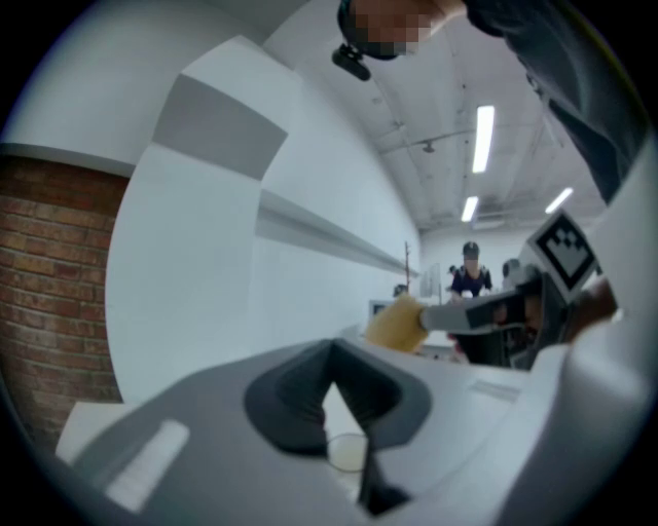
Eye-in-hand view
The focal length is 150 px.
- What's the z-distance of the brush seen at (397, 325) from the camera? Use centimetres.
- Approx. 15 centimetres
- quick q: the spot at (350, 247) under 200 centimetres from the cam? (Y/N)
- Y
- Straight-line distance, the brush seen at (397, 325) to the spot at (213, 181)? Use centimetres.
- Approx. 57 centimetres
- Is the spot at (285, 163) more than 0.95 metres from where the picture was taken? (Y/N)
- N
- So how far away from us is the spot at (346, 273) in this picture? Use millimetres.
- Approx. 1224 millimetres
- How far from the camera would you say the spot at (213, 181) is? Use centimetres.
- Approx. 37 centimetres
